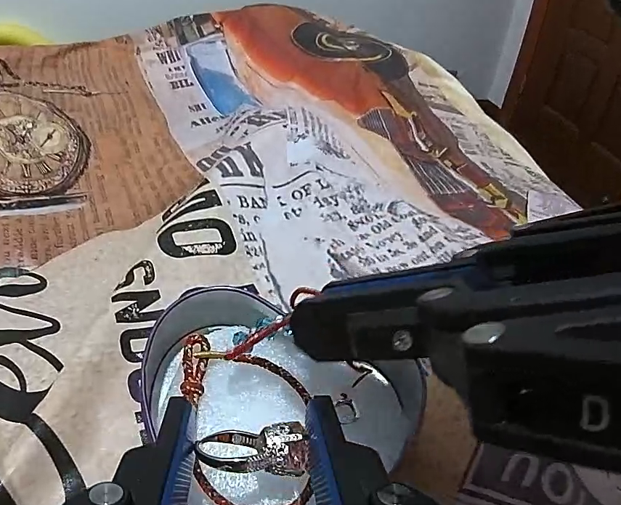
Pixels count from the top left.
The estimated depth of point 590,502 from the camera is 126 millimetres.
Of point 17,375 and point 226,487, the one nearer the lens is point 226,487.
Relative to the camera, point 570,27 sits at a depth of 1511 millimetres.
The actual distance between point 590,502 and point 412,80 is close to 518 millimetres.
